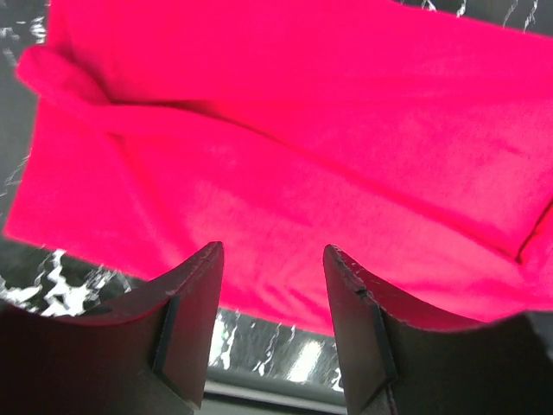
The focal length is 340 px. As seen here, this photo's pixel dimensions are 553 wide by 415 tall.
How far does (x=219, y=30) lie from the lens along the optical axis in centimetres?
20.4

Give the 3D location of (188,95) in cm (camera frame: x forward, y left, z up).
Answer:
(21.2, 5.6, 7.3)

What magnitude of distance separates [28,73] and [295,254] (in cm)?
20.3

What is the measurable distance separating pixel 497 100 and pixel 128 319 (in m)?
0.27

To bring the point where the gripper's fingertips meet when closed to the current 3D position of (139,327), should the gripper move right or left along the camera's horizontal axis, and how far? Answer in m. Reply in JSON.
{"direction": "left", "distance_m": 0.024}

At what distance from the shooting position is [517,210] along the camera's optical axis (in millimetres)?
276

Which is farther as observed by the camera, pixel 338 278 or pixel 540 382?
pixel 338 278

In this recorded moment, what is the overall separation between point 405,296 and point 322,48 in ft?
0.58

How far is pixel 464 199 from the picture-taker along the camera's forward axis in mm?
266

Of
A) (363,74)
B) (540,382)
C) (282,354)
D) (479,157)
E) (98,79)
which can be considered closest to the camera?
(540,382)

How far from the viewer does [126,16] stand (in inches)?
7.68

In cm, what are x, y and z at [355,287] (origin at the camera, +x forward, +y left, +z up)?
(9.8, -2.3, -2.2)

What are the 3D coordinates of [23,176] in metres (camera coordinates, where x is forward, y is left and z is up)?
(0.222, 0.170, 0.023)

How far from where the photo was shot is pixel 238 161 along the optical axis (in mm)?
231

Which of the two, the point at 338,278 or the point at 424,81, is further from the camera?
the point at 424,81

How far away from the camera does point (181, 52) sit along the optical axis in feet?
0.67

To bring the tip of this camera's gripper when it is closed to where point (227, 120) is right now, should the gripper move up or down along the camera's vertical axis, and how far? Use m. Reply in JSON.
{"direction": "up", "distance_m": 0.079}

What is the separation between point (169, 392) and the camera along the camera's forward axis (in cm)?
8.0

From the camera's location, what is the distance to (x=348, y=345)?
0.353 feet

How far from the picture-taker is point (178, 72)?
8.11 inches

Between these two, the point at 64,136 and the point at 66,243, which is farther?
the point at 66,243

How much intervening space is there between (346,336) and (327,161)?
151 mm

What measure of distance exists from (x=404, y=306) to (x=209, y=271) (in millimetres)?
67

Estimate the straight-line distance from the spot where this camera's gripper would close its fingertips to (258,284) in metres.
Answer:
0.13

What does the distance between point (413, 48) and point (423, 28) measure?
1.4cm

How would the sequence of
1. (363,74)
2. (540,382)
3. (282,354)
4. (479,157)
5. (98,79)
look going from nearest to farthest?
(540,382)
(98,79)
(363,74)
(479,157)
(282,354)

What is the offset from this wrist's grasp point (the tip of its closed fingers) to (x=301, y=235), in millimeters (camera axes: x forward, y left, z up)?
(111, -20, 0)
